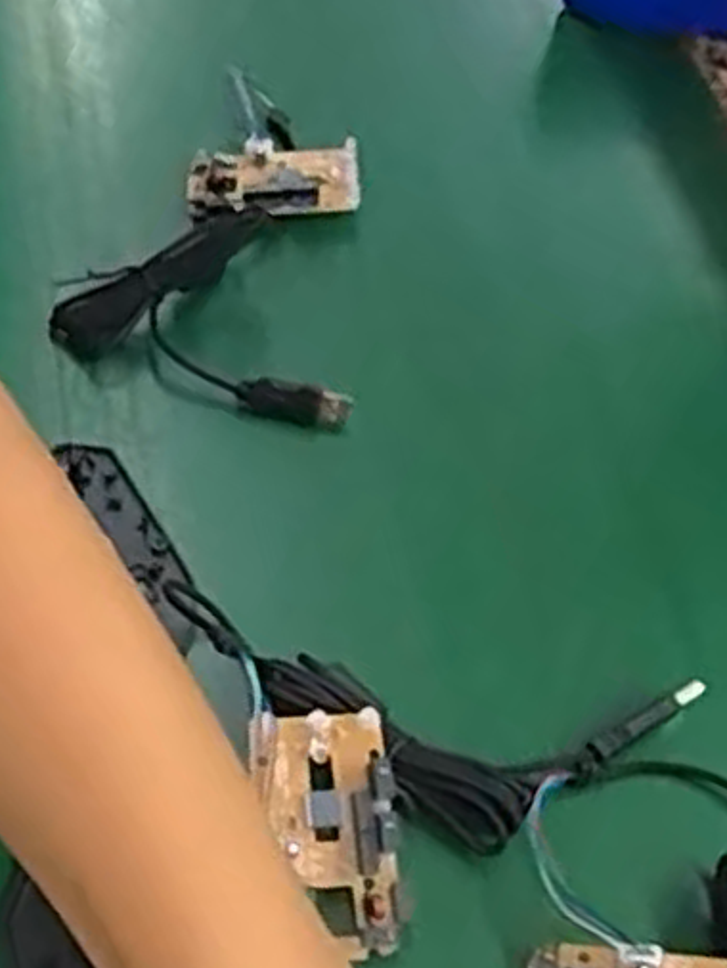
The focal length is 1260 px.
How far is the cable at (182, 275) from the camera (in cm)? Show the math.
Edge pixels: (50, 315), (348, 418)
Real span ≈ 13.3 cm
Span in pixels = sqrt((348 - 50)^2 + (418 - 315)^2) = 315 px
Depth = focal length * real span / span in pixels = 1260 * 13.3 / 315 = 53.2 cm
